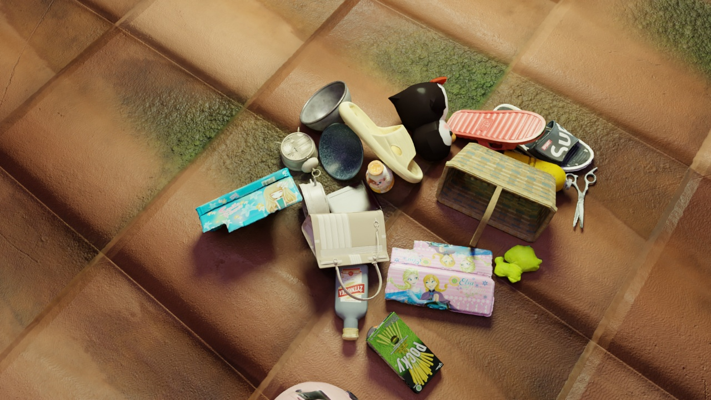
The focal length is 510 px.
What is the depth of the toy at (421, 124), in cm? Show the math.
Edges: (410, 86), (446, 157)
Real size: about 19.2 cm
Size in the image = sqrt((446 - 410)^2 + (157 - 86)^2) = 80 px
Distance = focal length * real size / size in the image = 510 * 19.2 / 80 = 122.4 cm
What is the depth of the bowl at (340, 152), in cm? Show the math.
Edges: (340, 123), (340, 180)
Real size: about 14.0 cm
Size in the image = 180 - 123 = 57 px
Distance = focal length * real size / size in the image = 510 * 14.0 / 57 = 125.3 cm
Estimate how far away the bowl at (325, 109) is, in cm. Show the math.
Edges: (300, 120), (350, 95)
Real size: about 14.1 cm
Size in the image = sqrt((350 - 300)^2 + (120 - 95)^2) = 56 px
Distance = focal length * real size / size in the image = 510 * 14.1 / 56 = 128.4 cm
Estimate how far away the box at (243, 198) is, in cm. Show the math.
Edges: (200, 225), (295, 183)
Real size: about 23.3 cm
Size in the image = sqrt((295 - 200)^2 + (225 - 183)^2) = 104 px
Distance = focal length * real size / size in the image = 510 * 23.3 / 104 = 114.3 cm
